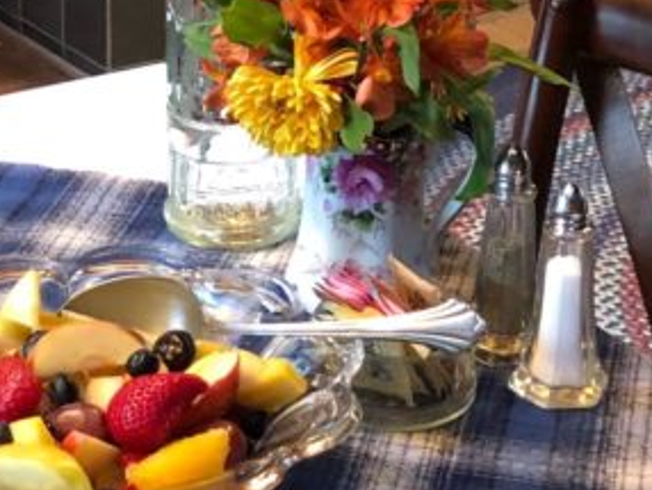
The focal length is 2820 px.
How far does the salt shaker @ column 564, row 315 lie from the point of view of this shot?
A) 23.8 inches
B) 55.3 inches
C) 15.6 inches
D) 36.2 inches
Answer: B
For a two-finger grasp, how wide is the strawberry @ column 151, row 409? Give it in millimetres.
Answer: 30 millimetres.
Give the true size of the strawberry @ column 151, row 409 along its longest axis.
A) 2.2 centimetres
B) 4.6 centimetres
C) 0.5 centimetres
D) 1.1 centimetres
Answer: B
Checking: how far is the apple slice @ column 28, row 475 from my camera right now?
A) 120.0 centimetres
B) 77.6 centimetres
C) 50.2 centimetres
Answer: A
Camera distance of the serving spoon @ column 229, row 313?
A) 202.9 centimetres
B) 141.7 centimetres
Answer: B
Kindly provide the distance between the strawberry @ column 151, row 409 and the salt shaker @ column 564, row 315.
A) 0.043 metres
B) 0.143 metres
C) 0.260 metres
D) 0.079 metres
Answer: C
